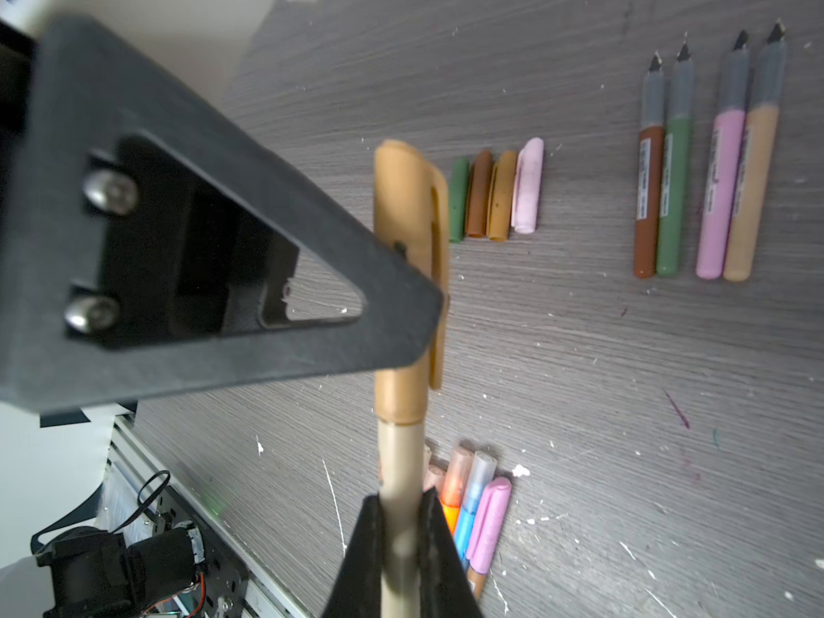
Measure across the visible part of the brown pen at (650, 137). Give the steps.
Physical size ≈ 12.9 cm
Opposite edges: (644, 278), (655, 52)
Size in the image = √((655 − 644)² + (278 − 52)²) = 226 px
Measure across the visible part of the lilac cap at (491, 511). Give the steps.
Physical size ≈ 6.0 cm
Opposite edges: (474, 570), (501, 477)
Size in the image = √((501 − 474)² + (570 − 477)²) = 97 px
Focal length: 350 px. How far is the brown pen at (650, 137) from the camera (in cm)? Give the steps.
Depth = focal length × physical size / size in the image = 350 × 12.9 / 226 = 20.0 cm
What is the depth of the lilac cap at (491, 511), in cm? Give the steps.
Depth = focal length × physical size / size in the image = 350 × 6.0 / 97 = 21.6 cm
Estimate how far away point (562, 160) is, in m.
0.231
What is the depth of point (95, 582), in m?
0.314
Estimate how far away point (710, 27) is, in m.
0.194
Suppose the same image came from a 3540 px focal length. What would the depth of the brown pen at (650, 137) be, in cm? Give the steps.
Depth = focal length × physical size / size in the image = 3540 × 12.9 / 226 = 202.1 cm
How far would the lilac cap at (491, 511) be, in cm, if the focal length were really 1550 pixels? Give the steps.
Depth = focal length × physical size / size in the image = 1550 × 6.0 / 97 = 95.9 cm
